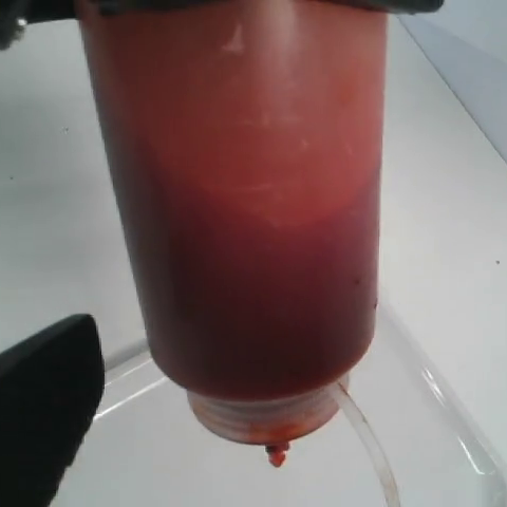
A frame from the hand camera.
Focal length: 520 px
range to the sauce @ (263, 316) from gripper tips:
1.2 inches
